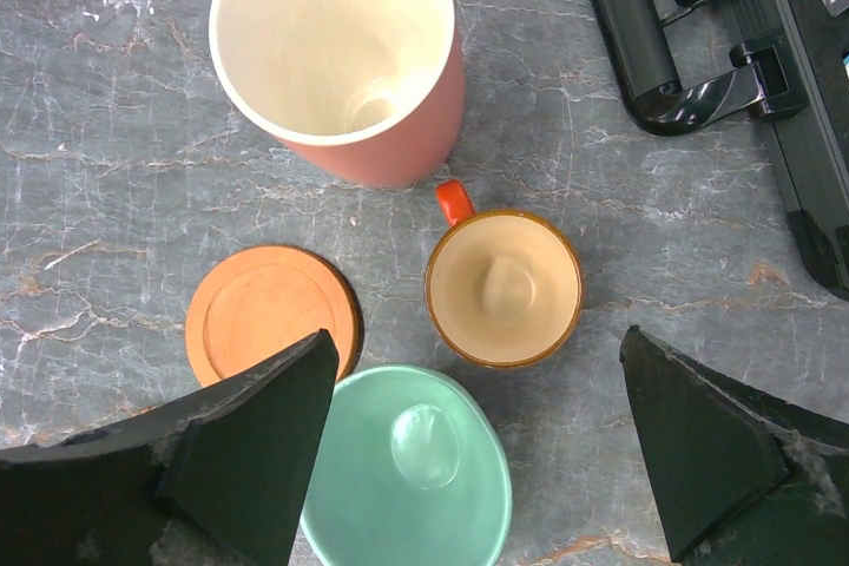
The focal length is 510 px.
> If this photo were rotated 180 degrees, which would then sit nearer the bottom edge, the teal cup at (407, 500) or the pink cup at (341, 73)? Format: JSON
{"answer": "the pink cup"}
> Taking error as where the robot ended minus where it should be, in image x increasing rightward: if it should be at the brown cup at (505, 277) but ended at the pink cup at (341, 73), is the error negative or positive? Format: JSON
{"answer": "negative"}
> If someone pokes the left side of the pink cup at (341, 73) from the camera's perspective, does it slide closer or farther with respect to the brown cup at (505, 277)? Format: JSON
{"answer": "closer"}
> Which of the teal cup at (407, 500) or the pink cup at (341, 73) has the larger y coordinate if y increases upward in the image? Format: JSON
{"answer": "the pink cup"}
